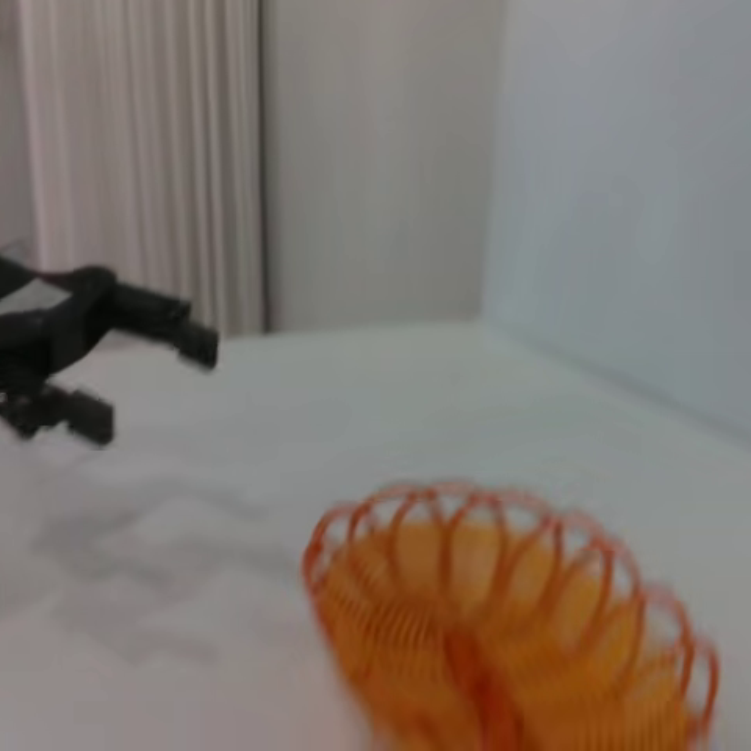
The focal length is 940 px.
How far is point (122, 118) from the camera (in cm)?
144.1
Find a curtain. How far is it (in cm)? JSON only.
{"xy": [141, 157], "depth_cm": 146.6}
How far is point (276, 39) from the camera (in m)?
1.46
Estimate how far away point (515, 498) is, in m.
0.52
